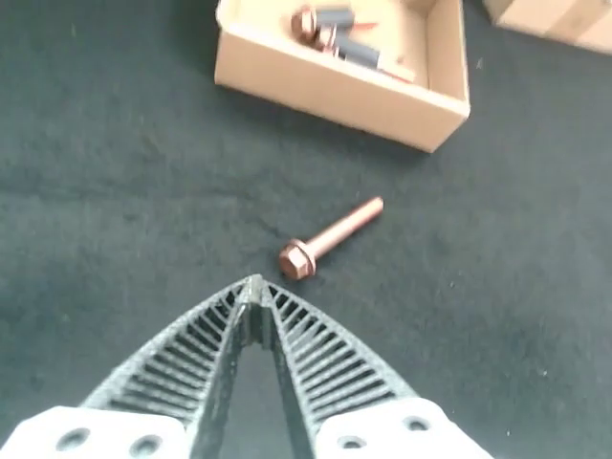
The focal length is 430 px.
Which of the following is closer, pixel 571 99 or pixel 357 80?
pixel 357 80

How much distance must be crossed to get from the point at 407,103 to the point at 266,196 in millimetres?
98

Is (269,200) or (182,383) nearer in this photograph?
(182,383)

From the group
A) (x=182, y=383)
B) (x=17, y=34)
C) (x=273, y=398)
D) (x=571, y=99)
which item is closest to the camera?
(x=182, y=383)

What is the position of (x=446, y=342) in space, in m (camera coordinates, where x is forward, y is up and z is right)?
(0.206, -0.055, 0.066)

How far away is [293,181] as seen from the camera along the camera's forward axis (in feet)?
0.767

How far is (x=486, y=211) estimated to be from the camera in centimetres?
25.5

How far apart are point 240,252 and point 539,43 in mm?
329

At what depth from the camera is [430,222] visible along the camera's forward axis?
241mm

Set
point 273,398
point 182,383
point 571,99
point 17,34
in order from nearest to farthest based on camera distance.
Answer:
point 182,383
point 273,398
point 17,34
point 571,99

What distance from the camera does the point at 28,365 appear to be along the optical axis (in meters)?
0.162

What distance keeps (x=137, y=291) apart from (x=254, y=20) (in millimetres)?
198

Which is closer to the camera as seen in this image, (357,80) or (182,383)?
(182,383)

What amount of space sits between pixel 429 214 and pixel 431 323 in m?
0.064

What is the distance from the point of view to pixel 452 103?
0.248 m

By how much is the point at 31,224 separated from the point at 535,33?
15.93 inches

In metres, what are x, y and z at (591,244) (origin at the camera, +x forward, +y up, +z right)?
(0.260, -0.010, 0.171)

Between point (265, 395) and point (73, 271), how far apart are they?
0.315ft

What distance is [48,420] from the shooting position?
0.242ft

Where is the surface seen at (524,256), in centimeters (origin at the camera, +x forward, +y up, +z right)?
(24.4, -1.6, 12.2)

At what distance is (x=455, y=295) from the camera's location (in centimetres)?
22.1

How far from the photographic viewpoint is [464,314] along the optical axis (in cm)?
21.6

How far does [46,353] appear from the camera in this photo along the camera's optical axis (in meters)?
0.165
